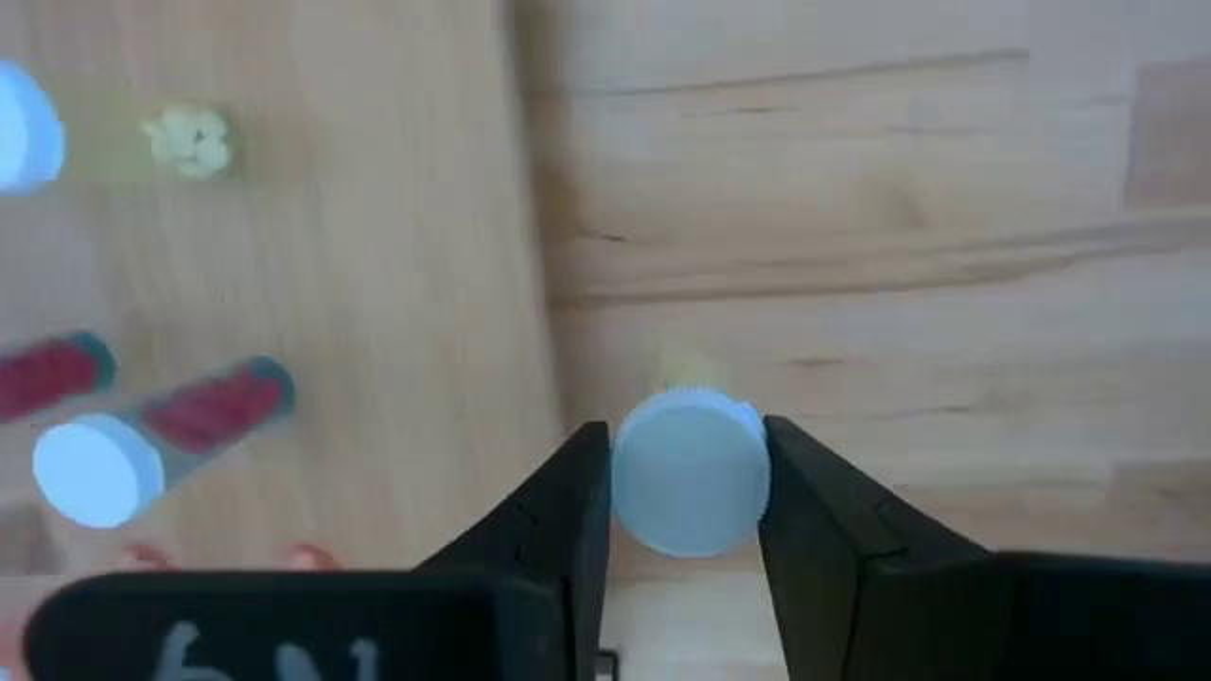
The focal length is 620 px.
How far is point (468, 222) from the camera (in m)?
0.180
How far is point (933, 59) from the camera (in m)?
0.192
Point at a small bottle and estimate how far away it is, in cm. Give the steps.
Location: (691, 471)
Edges: (614, 456), (767, 456)
Size in pixels = 767 - 614 = 153 px
Real size ≈ 2.3 cm
Depth = focal length × real size / size in pixels = 620 × 2.3 / 153 = 9.3 cm
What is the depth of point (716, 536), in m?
0.094
